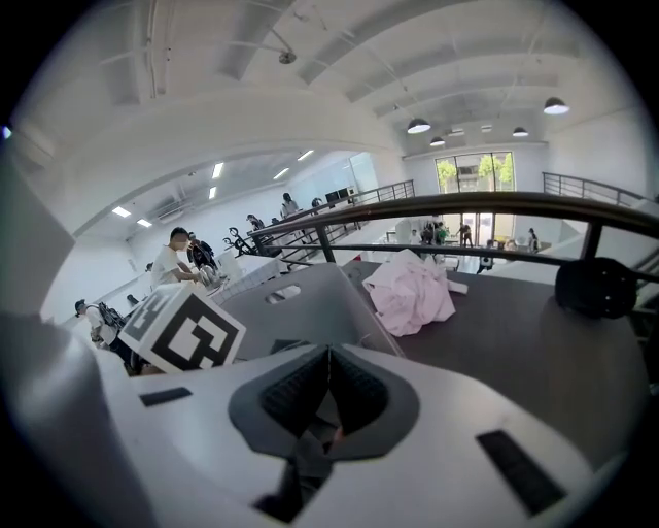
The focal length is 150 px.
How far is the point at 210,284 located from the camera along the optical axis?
115.6 cm

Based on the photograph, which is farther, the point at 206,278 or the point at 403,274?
the point at 206,278

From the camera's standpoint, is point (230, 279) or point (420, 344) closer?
point (420, 344)

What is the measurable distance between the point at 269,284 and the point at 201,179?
6239 millimetres

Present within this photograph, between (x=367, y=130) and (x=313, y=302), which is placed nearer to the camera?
(x=313, y=302)

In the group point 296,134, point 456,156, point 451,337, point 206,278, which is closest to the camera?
point 451,337

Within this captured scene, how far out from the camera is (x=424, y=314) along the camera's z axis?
0.34 metres

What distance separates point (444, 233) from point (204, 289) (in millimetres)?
7625

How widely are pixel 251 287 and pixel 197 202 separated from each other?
5724 millimetres

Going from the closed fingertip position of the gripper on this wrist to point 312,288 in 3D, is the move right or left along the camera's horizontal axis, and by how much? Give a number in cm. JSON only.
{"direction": "left", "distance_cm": 2.9}

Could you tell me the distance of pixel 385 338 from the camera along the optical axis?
0.417 ft

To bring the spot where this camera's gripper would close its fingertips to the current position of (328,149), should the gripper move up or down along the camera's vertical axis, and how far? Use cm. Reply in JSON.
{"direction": "up", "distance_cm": 258.1}

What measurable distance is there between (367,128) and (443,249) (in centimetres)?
479.9

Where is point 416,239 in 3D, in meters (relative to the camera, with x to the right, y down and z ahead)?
(3.450, -1.065, 5.718)

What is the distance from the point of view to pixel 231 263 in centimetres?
122.5

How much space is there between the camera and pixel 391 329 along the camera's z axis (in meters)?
0.36

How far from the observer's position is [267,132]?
6.222ft

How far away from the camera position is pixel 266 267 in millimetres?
1308

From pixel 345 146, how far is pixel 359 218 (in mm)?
3420

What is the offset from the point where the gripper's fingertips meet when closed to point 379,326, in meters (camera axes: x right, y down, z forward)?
(0.054, 0.005, 0.035)

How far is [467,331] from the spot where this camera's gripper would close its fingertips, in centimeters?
39.1

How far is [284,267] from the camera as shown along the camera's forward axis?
1435mm

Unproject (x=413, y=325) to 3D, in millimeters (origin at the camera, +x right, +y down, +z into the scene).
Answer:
(205, 146, 344)

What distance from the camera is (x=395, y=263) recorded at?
0.51 meters

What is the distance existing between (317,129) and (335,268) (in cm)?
351.7

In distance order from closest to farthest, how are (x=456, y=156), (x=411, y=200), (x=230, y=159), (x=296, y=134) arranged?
(x=411, y=200)
(x=230, y=159)
(x=296, y=134)
(x=456, y=156)

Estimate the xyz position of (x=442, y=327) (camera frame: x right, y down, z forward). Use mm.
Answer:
(278, 152, 323)
